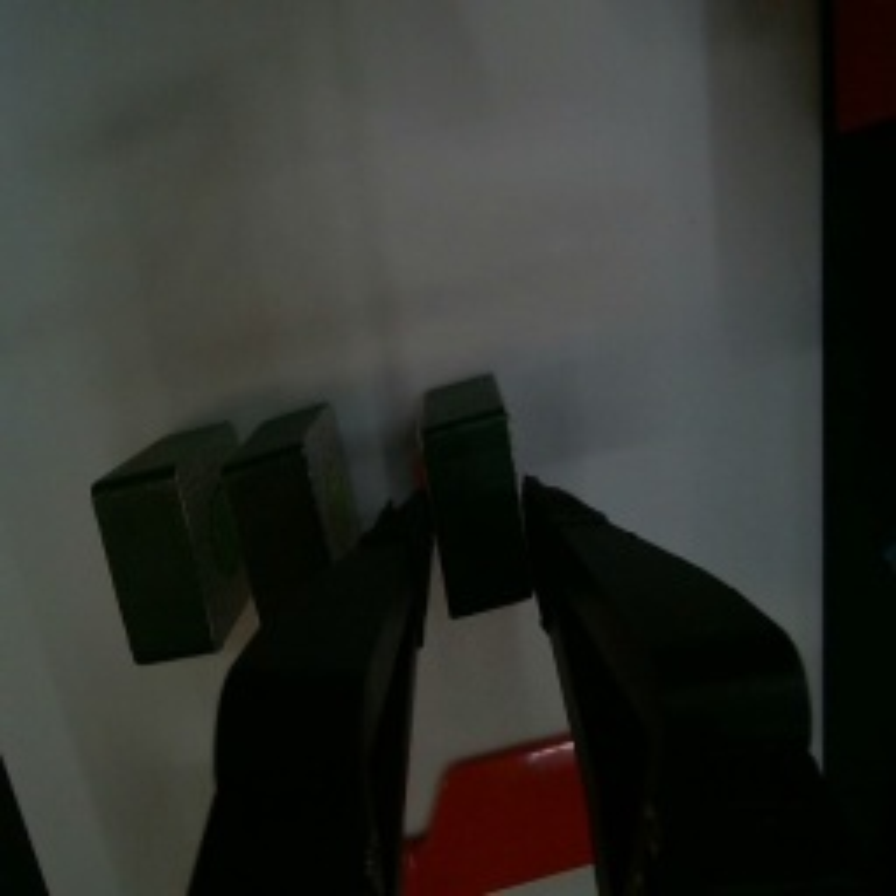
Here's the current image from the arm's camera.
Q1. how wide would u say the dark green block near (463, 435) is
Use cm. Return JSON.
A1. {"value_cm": 2.1}

